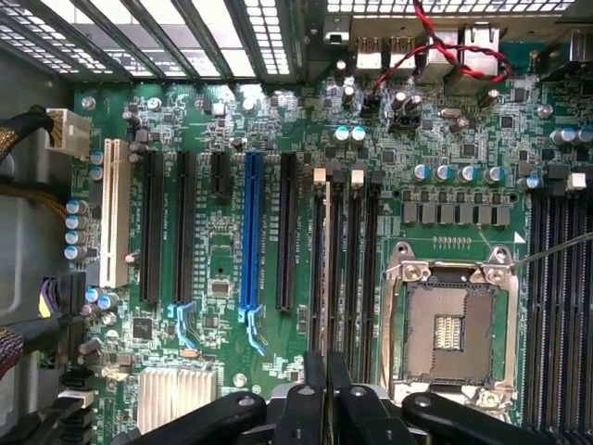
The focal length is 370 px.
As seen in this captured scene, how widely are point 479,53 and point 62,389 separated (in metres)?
0.303

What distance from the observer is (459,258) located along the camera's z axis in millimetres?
211

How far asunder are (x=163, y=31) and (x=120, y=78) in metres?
0.070

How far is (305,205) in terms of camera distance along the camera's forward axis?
0.216m

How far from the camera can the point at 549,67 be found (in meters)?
0.199

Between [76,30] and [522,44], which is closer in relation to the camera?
[76,30]

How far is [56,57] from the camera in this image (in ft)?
0.623

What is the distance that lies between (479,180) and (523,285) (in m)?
0.065

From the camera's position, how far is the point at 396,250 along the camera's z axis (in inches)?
8.37

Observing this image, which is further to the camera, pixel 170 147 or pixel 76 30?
pixel 170 147

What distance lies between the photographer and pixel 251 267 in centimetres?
21.1

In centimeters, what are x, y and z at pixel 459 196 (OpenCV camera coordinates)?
(9.4, -1.8, 21.0)

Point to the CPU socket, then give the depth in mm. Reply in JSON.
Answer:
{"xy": [450, 324], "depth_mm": 210}

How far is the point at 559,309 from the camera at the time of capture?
0.203m

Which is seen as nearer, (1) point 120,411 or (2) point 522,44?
(2) point 522,44

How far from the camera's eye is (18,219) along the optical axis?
19.6cm

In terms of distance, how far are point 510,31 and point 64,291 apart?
0.279 metres

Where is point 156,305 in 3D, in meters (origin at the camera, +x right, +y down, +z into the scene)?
(-0.085, 0.048, 0.222)
